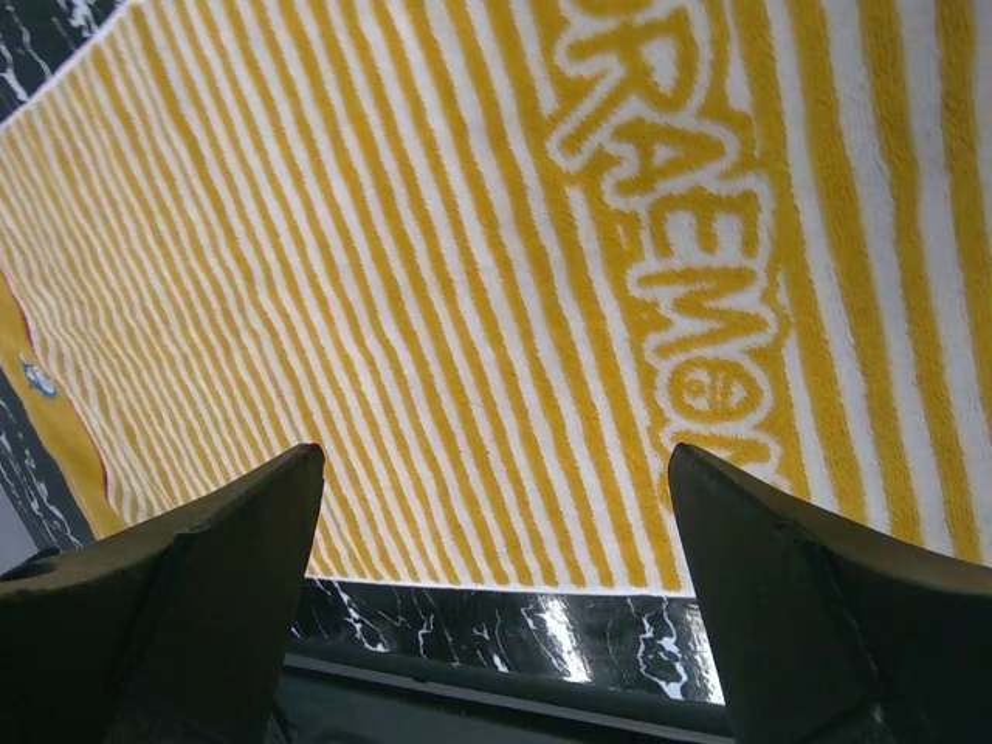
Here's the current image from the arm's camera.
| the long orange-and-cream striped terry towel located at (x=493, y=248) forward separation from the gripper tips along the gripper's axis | 0.124 meters |
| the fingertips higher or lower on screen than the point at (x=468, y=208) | lower |
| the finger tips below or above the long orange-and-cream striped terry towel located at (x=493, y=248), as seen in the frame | below |
